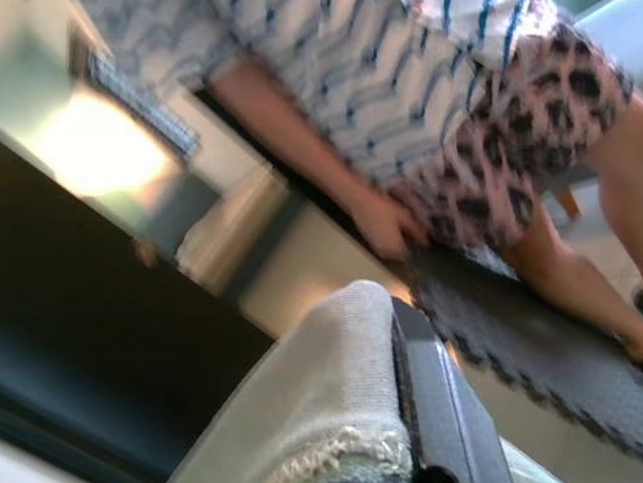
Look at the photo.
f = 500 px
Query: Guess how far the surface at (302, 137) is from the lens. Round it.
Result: 28 inches
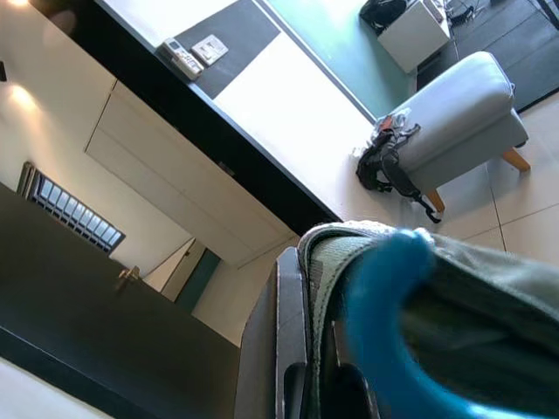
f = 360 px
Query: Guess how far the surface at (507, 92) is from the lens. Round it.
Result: 47 inches
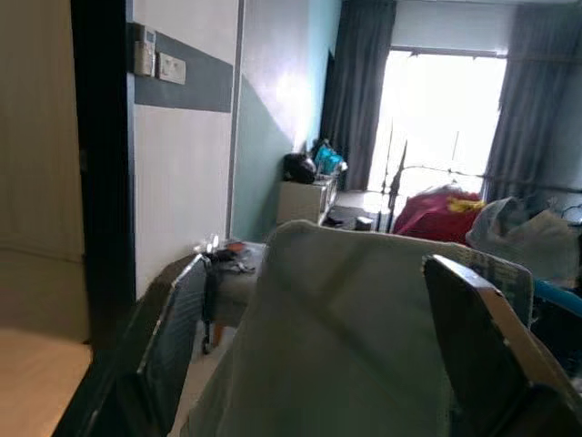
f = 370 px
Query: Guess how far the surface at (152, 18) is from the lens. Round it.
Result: 42 inches
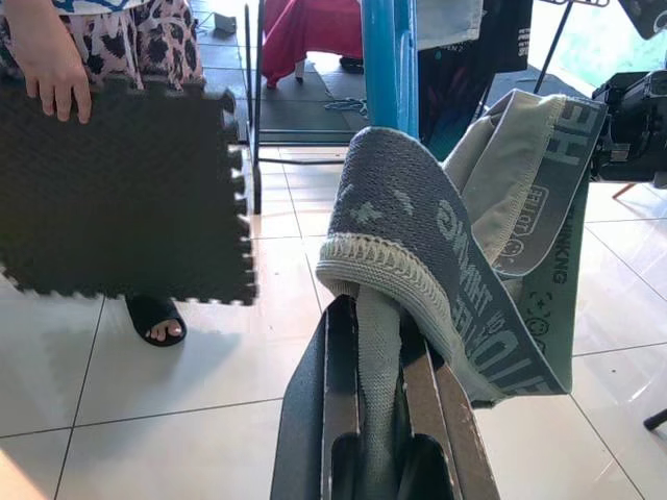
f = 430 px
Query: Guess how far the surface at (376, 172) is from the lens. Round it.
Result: 4 inches
